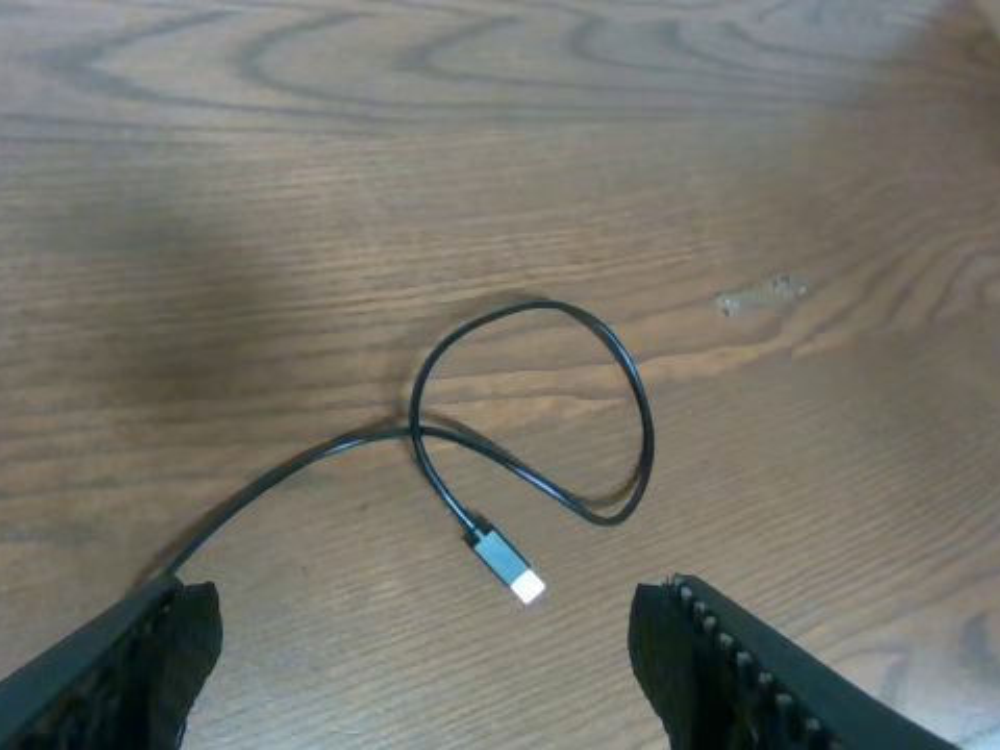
distance left right from fingers to the plug at x=492, y=544?
Seen from the wrist camera, the plug at x=492, y=544 is offset from the fingertips by 2.9 centimeters right.

Along the line the hand is pointing, how far ahead of the fingertips does the plug at x=492, y=544 lie?
Depth-wise, along the approach, the plug at x=492, y=544 lies in front of the fingers by 17.8 centimeters.

